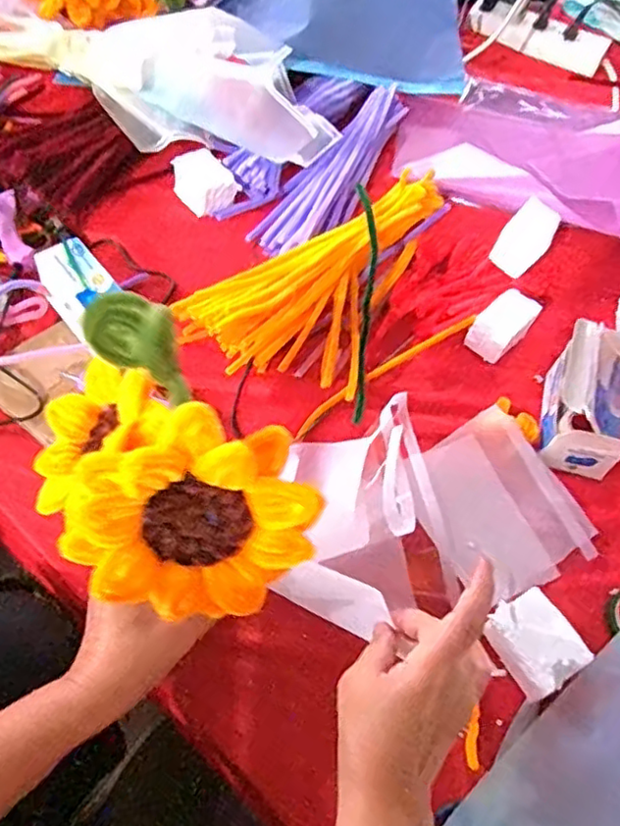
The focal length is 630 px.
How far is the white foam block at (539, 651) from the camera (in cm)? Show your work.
Endpoints: (501, 602), (560, 688)
True size ≈ 8.0 cm
Size in the image = √((560 - 501)² + (688 - 602)²) = 104 px
Depth = focal length · true size / size in the image = 630 · 8.0 / 104 = 48.5 cm
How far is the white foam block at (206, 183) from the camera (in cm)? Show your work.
Endpoints: (180, 154), (220, 212)
True size ≈ 8.0 cm
Size in the image = √((220 - 180)² + (212 - 154)²) = 70 px
Depth = focal length · true size / size in the image = 630 · 8.0 / 70 = 72.0 cm
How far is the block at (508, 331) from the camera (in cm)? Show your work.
Endpoints: (529, 298), (474, 353)
True size ≈ 7.9 cm
Size in the image = √((529 - 474)² + (353 - 298)²) = 78 px
Depth = focal length · true size / size in the image = 630 · 7.9 / 78 = 63.8 cm
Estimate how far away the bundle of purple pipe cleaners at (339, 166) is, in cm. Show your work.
Endpoints: (403, 107), (267, 255)
True size ≈ 23.5 cm
Size in the image = √((403 - 267)² + (255 - 107)²) = 201 px
Depth = focal length · true size / size in the image = 630 · 23.5 / 201 = 73.7 cm
